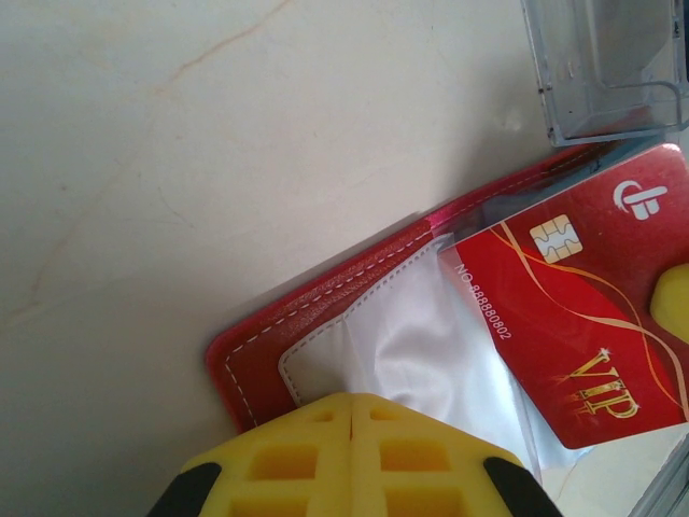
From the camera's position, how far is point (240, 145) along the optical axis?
0.075 metres

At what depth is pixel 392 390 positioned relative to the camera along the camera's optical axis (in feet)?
0.333

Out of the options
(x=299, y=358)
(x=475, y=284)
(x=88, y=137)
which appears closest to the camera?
(x=88, y=137)

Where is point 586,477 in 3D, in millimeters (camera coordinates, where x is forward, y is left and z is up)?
(192, -111, -101)

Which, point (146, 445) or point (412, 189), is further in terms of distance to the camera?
point (412, 189)

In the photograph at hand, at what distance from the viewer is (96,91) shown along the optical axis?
0.062 meters

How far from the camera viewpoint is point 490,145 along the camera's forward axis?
0.114 meters

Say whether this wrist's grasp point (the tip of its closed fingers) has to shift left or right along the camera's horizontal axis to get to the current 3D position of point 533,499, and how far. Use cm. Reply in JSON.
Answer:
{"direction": "right", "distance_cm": 2.2}

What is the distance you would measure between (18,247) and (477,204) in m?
0.098

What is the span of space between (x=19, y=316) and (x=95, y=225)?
1.7 centimetres

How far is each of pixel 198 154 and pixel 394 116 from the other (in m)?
0.044

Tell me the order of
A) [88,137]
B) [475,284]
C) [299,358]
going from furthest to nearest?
[475,284], [299,358], [88,137]

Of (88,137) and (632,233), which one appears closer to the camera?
(88,137)

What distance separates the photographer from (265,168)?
79mm

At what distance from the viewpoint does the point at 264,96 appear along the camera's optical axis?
0.076 meters

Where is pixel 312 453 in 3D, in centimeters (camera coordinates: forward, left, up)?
(7.0, 0.5, -3.3)

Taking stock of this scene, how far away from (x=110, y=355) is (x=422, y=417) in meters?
0.055

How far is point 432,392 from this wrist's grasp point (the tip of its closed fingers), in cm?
2.7

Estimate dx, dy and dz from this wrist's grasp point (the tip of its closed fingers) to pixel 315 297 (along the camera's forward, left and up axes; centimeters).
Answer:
(-0.6, 0.8, 2.7)

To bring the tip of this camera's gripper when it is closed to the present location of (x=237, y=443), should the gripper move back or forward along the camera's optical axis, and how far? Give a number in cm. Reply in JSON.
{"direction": "back", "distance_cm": 2.4}

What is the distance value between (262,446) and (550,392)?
8.9cm

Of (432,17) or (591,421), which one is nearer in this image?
(432,17)

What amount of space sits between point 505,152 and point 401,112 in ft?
0.132

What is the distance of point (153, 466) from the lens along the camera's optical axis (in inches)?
3.00

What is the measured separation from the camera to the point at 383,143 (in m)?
0.094

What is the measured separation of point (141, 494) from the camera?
2.98 inches

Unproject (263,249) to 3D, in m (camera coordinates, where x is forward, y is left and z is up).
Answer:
(0.082, 0.016, 0.002)
